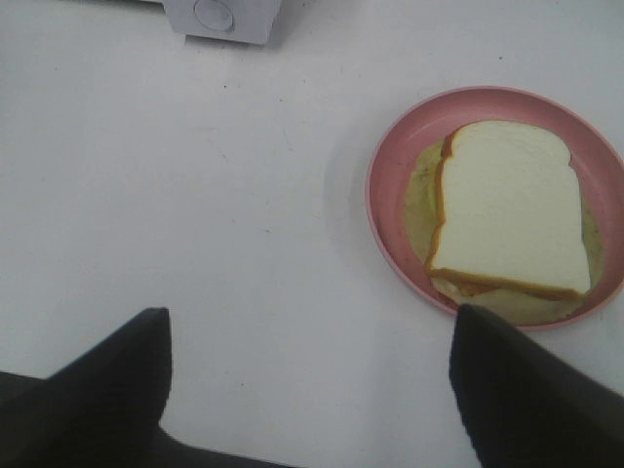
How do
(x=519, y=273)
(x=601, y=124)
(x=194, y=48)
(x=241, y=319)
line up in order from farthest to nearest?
(x=194, y=48)
(x=601, y=124)
(x=241, y=319)
(x=519, y=273)

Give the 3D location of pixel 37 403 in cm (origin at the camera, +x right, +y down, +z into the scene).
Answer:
(-4.2, 2.9, 7.6)

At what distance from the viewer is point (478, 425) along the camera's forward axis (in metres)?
0.107

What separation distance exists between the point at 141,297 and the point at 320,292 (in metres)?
0.140

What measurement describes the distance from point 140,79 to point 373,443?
0.378m

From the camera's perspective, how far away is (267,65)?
0.475 metres

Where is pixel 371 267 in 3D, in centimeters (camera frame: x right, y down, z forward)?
(4.8, 4.2, 38.8)

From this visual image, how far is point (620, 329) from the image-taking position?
1.200 feet

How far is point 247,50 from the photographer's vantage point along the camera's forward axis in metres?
0.483

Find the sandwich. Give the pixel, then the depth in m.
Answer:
(508, 210), 0.352 m

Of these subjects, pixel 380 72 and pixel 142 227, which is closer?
pixel 142 227

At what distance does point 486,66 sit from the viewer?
1.543 feet

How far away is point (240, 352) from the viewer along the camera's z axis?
36.3 cm

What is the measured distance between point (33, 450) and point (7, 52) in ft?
1.756

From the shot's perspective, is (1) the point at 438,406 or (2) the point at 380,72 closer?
(1) the point at 438,406

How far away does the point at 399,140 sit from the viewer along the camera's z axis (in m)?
0.416

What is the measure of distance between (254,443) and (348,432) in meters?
0.065

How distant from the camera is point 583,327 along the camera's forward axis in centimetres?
36.7
